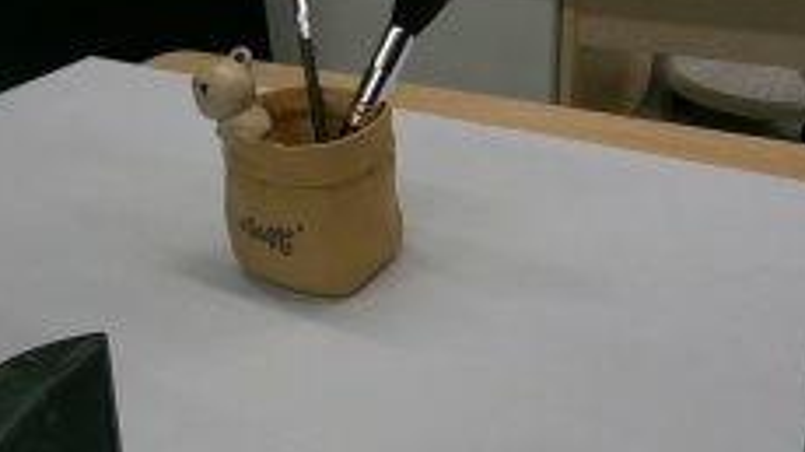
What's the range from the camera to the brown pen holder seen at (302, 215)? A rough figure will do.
Maybe 13 in.
